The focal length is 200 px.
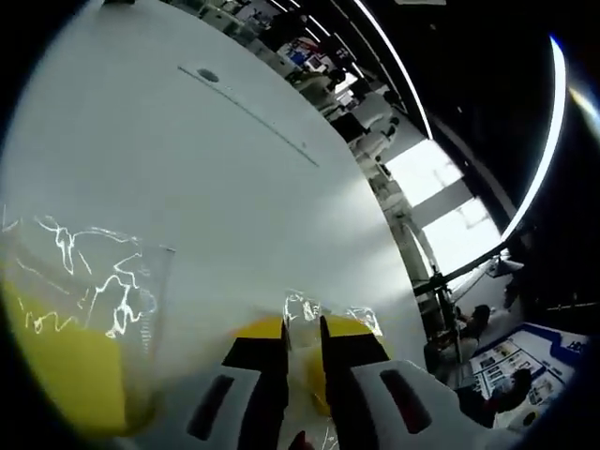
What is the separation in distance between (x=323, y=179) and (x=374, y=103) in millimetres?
2410

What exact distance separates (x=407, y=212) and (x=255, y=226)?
191.97 inches

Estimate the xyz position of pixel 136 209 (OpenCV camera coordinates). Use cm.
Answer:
(-9.4, -0.9, 8.2)

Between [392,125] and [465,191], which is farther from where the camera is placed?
[465,191]

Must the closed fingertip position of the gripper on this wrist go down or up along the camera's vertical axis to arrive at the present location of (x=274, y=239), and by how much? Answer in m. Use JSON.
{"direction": "up", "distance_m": 0.039}

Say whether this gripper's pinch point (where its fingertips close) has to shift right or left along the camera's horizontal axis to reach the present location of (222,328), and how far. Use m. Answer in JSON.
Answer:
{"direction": "left", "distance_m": 0.043}

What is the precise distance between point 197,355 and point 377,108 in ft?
8.897

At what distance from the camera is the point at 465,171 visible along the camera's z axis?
3634 millimetres

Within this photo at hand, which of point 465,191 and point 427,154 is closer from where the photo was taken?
point 465,191

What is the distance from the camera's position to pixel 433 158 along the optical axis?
434.1 centimetres

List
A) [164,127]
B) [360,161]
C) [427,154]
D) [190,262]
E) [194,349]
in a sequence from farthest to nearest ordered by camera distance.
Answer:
[427,154]
[360,161]
[164,127]
[190,262]
[194,349]

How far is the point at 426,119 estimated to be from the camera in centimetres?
388.9

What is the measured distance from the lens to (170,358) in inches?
2.42

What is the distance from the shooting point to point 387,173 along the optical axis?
4489 millimetres

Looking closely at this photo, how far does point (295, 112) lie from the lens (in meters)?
0.471

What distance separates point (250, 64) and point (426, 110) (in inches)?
211.21

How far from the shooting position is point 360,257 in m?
0.309

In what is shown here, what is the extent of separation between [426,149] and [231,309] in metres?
6.042

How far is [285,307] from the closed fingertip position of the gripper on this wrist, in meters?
0.021

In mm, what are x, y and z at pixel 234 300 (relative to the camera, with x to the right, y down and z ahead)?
(-42, 46, 110)

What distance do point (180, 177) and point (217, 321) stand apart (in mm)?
98

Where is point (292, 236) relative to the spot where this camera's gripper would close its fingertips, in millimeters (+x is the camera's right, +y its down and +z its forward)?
(-9, -40, 65)

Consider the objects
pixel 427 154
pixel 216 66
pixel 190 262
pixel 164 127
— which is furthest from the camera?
pixel 427 154

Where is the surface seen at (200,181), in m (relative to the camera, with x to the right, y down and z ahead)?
(-0.077, -0.033, 0.131)

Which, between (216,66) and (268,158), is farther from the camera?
(216,66)

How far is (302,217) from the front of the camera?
0.225m

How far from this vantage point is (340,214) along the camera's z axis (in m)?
0.329
